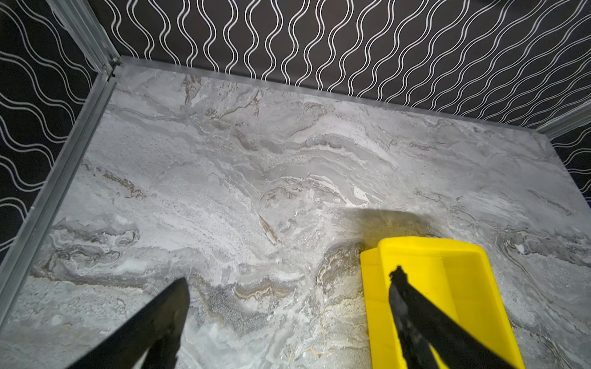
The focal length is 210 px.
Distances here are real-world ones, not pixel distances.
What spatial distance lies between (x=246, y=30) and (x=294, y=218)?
34.8 cm

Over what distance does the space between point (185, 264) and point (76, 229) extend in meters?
0.15

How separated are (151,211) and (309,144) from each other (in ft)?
0.95

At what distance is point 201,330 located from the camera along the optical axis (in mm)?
265

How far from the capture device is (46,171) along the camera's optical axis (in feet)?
1.09

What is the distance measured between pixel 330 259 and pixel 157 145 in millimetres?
340

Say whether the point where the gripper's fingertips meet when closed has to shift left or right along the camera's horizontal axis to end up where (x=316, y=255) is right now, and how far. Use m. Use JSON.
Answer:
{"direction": "right", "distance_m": 0.038}

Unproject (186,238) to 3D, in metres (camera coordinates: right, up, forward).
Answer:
(-0.156, -0.084, 0.304)

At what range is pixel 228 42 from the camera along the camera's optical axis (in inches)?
16.45

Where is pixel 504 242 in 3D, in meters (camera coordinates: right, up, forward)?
(0.421, -0.121, 0.409)

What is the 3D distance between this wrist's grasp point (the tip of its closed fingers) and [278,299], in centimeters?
23.2

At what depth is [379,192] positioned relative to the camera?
404 millimetres

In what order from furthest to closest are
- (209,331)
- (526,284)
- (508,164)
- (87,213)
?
(508,164), (526,284), (87,213), (209,331)

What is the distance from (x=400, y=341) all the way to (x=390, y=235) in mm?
309

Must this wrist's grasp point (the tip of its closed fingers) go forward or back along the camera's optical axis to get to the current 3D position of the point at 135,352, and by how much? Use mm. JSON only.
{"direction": "back", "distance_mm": 33}

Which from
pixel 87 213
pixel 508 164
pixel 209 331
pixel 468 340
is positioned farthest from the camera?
pixel 508 164

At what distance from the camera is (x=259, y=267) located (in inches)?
12.12

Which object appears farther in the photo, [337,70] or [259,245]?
[337,70]

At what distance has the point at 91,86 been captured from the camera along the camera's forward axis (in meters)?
0.41

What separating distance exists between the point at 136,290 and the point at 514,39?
2.561 feet

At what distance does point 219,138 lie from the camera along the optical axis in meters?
0.38

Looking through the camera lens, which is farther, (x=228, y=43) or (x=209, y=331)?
(x=228, y=43)

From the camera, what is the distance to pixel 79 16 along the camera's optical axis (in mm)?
354

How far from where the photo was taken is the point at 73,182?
30.4 cm

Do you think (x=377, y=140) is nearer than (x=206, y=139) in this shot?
No

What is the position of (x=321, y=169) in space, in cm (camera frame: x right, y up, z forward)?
(5.7, 1.3, 39.8)

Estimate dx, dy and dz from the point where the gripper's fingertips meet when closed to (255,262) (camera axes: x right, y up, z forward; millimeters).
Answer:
(-56, -69, 214)
